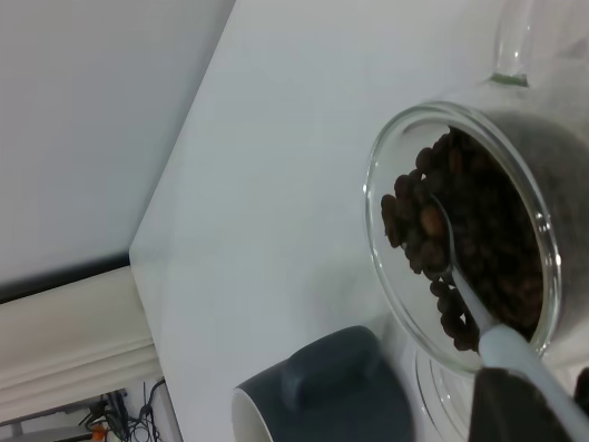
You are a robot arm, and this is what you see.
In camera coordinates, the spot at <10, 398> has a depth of 92 cm.
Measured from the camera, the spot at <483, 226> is 22 cm away.
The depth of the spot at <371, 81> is 36 cm.
